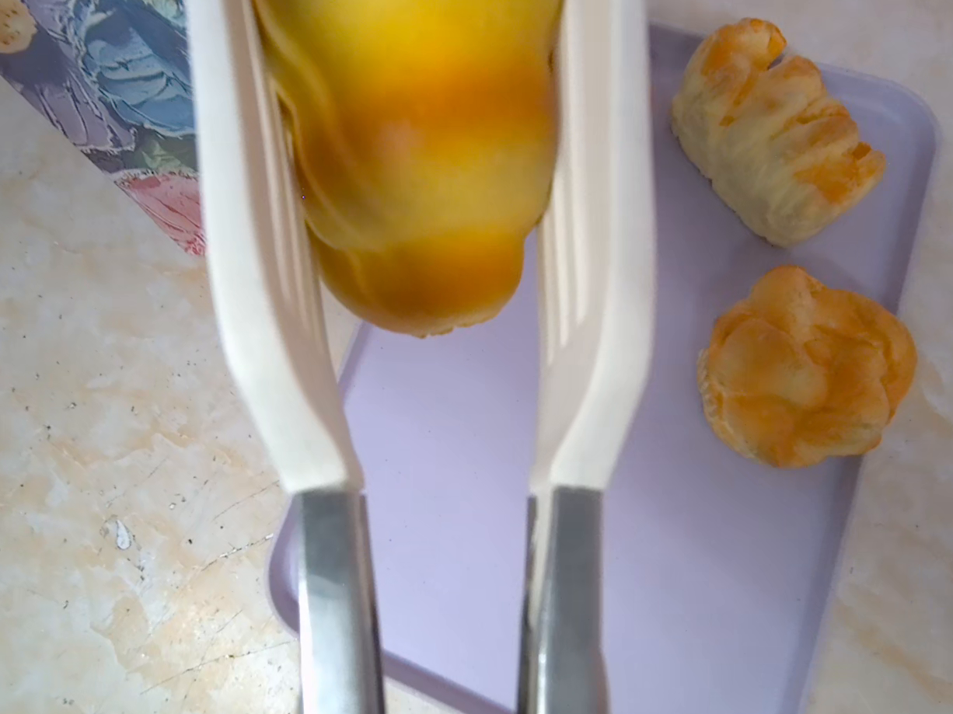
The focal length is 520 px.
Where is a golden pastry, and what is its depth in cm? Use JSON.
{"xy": [769, 137], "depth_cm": 26.1}
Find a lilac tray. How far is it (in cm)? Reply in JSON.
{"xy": [723, 532], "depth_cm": 26.7}
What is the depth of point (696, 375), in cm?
28.2
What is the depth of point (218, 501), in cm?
29.9
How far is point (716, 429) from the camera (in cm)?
26.8
